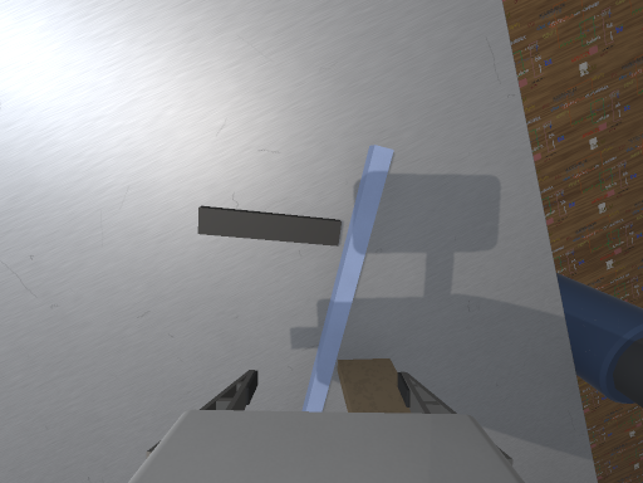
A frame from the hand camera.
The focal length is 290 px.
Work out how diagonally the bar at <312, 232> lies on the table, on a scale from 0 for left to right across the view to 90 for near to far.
about 7 degrees
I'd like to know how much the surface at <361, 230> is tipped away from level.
about 1 degree
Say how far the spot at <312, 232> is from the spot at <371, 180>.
about 54 mm
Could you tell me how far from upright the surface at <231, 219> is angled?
about 90 degrees
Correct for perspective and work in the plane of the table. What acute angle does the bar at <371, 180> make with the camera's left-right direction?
about 77 degrees
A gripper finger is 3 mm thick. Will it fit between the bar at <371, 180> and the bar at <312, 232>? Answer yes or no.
yes
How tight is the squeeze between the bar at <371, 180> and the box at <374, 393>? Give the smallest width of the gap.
about 6 mm
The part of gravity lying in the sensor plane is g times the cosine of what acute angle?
about 73 degrees
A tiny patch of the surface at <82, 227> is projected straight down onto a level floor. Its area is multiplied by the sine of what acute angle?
about 90 degrees
